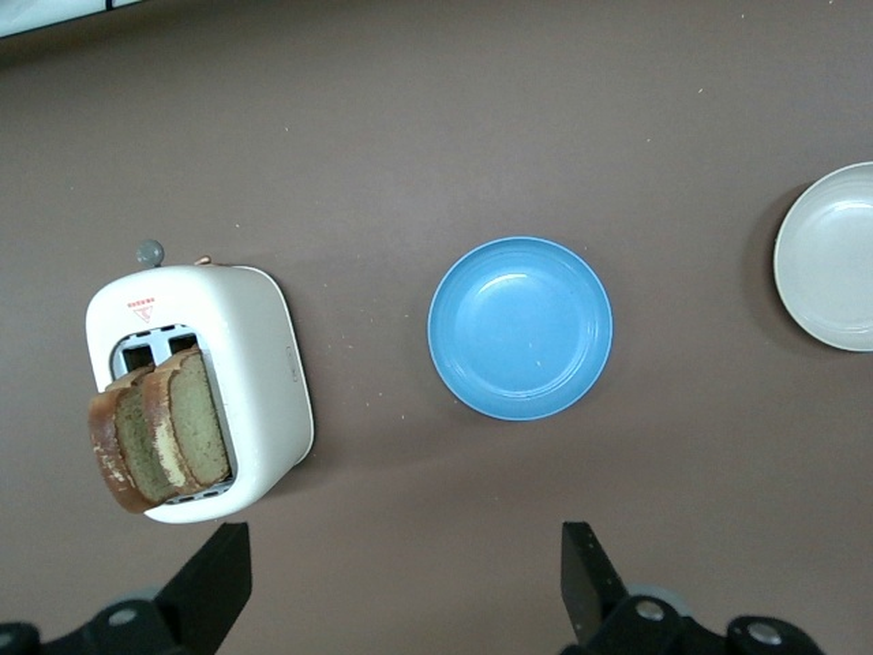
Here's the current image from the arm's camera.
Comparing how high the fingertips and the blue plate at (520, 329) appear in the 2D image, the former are lower.
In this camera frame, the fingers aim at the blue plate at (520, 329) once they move up.
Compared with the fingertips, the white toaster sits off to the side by 0.16 m left.
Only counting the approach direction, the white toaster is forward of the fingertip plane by 0.32 m.
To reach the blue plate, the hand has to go right.
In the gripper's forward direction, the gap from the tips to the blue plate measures 0.43 m.
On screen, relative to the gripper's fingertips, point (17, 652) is lower.
